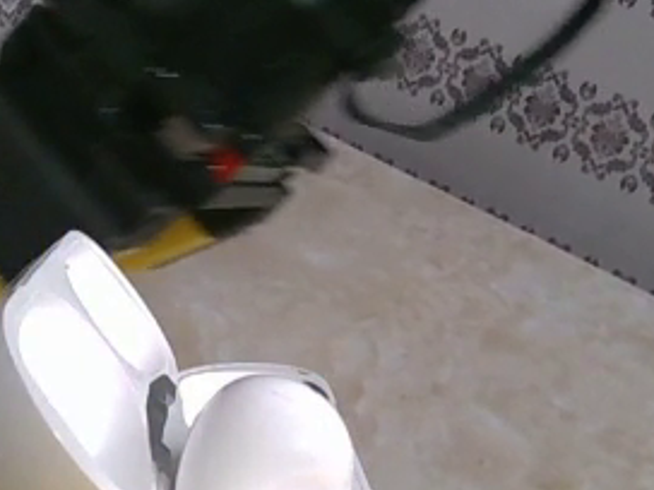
Tell me the distance from the viewpoint to pixel (352, 10). In m, please. A rough figure will do.
Answer:
0.24 m
Can you tell how far pixel (272, 130) is from the camera? In m, please. A rough figure will do.
Answer:
0.25 m
Going by depth from the camera, is pixel (251, 390) the nearer one relative to pixel (484, 243)?
Answer:
yes
Tell me the distance between the camera and pixel (87, 34). In m, please. A rough figure will do.
Answer:
0.22 m
